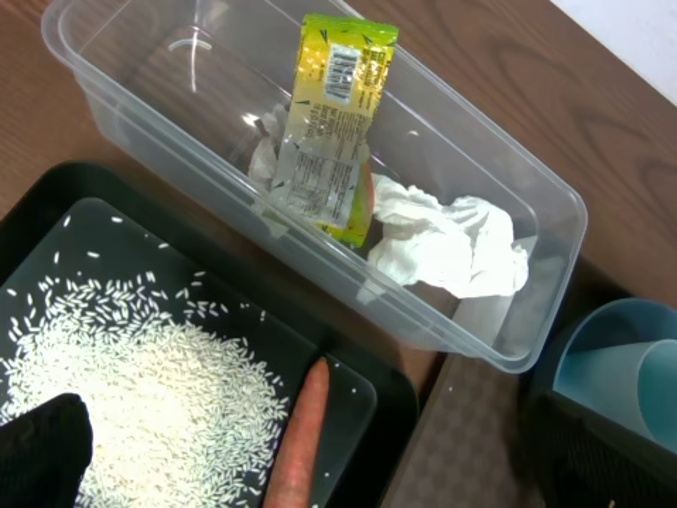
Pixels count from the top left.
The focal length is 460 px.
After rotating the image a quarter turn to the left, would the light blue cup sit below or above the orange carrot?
above
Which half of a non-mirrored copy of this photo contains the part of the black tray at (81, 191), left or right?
left
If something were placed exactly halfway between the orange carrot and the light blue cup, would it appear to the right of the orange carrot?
yes
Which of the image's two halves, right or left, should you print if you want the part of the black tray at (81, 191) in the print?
left
